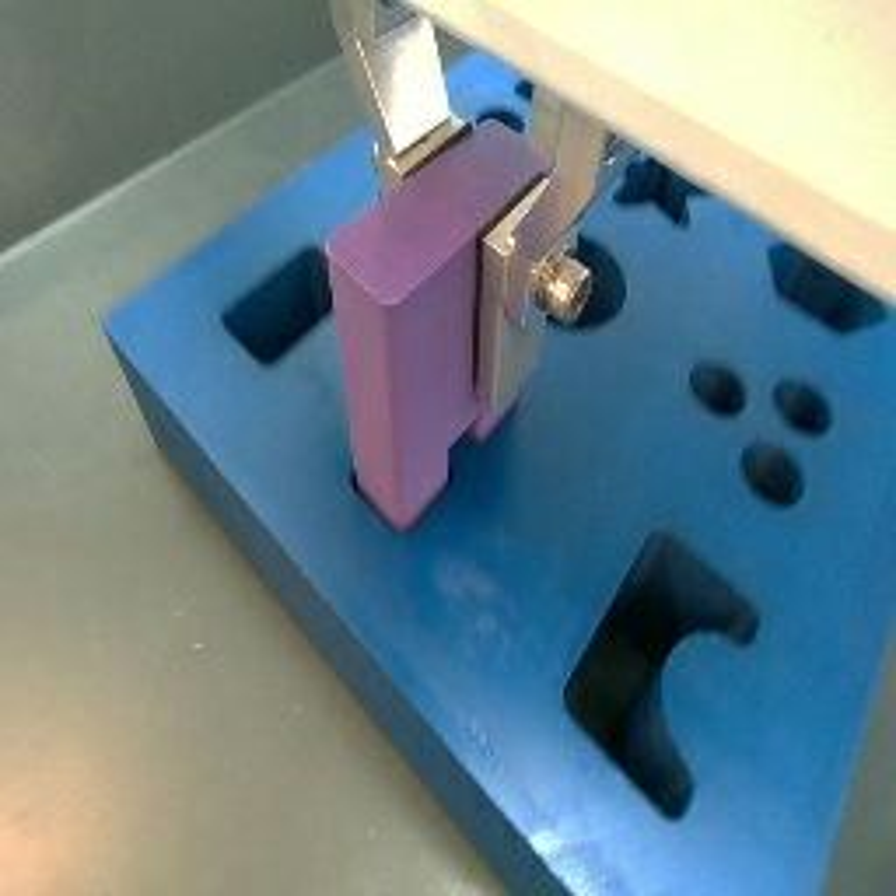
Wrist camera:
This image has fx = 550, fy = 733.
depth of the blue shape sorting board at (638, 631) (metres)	0.180
